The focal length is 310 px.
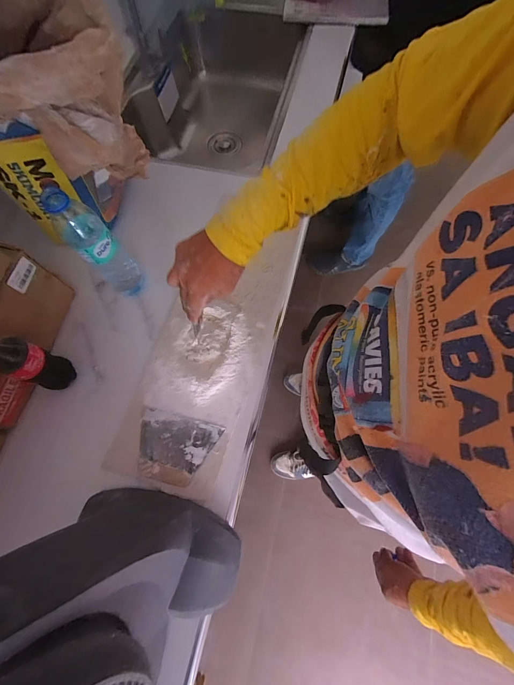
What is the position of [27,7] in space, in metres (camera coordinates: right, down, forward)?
(-0.333, -0.486, 0.450)

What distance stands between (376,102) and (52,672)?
49.3 cm

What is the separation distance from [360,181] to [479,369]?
257mm

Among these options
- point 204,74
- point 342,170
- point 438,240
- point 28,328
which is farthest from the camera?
point 204,74

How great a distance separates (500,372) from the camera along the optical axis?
16.9 centimetres

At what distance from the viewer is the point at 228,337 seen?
554mm

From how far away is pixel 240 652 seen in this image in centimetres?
117.7

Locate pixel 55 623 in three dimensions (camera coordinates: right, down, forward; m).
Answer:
(-0.125, 0.175, 0.193)

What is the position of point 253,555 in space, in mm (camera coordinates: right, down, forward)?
(-14, 883, 1284)

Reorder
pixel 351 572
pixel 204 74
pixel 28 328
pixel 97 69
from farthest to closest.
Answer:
pixel 351 572 > pixel 204 74 > pixel 28 328 > pixel 97 69

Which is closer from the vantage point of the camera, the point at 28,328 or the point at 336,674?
the point at 28,328

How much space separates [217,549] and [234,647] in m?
1.143

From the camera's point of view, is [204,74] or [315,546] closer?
[204,74]

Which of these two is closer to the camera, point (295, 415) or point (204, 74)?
point (204, 74)

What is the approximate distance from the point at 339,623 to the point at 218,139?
1.870 meters

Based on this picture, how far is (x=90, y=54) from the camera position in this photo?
391 millimetres

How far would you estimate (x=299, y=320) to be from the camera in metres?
1.574

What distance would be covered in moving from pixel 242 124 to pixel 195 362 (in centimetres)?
101.9

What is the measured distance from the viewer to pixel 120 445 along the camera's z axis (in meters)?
0.511

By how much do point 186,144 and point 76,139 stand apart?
711 millimetres

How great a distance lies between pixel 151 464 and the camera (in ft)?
1.631

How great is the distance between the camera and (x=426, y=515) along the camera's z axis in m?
0.208

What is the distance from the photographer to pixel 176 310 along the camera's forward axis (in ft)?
1.907
